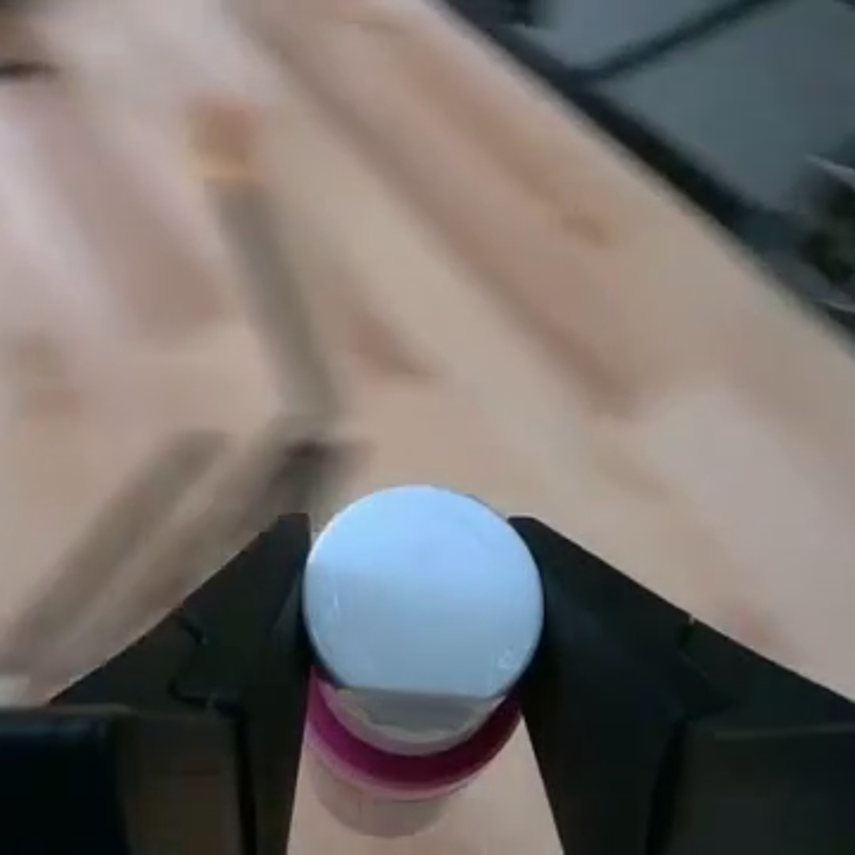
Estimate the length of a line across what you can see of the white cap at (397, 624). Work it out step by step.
Physical span ≈ 2.7 cm
Endpoints: (317, 651), (538, 577)
Apparent span = √((538 − 317)² + (651 − 577)²) = 233 px
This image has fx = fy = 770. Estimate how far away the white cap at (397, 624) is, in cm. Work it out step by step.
Distance = focal length × physical span / apparent span = 770 × 2.7 / 233 = 8.9 cm
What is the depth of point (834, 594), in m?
0.24
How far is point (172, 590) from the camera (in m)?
0.26
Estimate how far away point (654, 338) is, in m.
0.29
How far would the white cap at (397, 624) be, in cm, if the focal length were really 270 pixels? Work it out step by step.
Distance = focal length × physical span / apparent span = 270 × 2.7 / 233 = 3.1 cm
